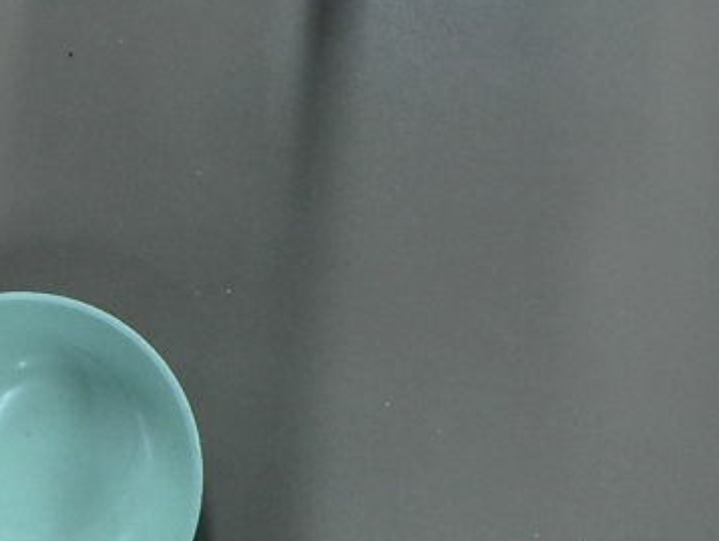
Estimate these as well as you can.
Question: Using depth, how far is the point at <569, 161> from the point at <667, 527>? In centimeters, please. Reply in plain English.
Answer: The vector from the point at <569, 161> to the point at <667, 527> has a length of 16.2 centimeters.

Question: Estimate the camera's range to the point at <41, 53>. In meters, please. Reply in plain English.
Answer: The distance from the camera to the point at <41, 53> is 0.417 meters.

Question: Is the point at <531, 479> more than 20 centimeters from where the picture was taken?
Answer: Yes

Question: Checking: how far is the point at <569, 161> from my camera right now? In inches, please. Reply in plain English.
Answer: The point at <569, 161> has a depth from the camera of 16.0 inches.

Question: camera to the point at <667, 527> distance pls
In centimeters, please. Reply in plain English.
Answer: The range from the camera to the point at <667, 527> is 39.2 centimeters.

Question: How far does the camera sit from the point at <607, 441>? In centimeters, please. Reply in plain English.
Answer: The point at <607, 441> sits 39.6 centimeters from the camera.

